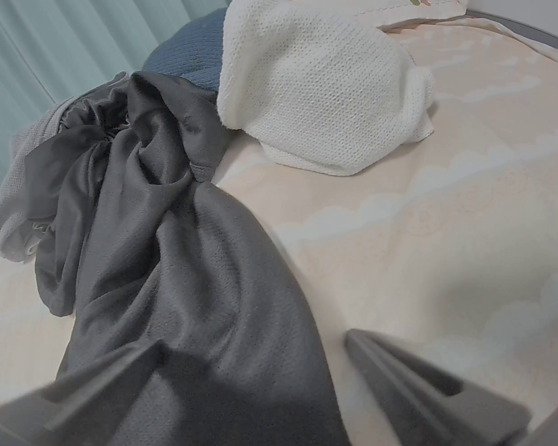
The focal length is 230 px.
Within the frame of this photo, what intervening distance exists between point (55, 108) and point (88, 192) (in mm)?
173

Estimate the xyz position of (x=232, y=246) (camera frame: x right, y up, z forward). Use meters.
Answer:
(-0.022, -0.011, 0.106)

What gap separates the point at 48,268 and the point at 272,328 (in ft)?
0.687

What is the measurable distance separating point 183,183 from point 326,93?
0.099 meters

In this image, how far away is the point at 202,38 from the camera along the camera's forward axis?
15.1cm

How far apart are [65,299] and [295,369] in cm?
16.5

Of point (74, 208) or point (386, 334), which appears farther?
point (74, 208)

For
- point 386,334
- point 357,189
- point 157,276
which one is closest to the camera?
point 386,334

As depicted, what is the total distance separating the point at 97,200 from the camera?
15.1 centimetres

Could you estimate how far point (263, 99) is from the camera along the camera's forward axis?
12.6 cm

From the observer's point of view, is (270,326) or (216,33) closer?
(270,326)

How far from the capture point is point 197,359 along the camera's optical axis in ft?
0.260

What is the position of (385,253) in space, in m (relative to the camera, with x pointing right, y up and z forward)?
(0.046, -0.013, 0.096)

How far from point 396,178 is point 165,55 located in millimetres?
237

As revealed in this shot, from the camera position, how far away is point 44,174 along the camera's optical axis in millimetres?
158

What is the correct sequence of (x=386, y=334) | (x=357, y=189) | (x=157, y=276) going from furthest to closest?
(x=357, y=189), (x=157, y=276), (x=386, y=334)

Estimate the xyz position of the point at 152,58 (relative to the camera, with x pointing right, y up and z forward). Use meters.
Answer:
(-0.131, 0.181, 0.196)

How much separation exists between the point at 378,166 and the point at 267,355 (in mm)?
113

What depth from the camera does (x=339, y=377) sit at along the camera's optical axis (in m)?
0.073

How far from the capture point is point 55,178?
6.37 inches

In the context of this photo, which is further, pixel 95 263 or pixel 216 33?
pixel 216 33

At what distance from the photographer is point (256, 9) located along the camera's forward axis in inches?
3.43

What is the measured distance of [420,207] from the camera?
0.343ft
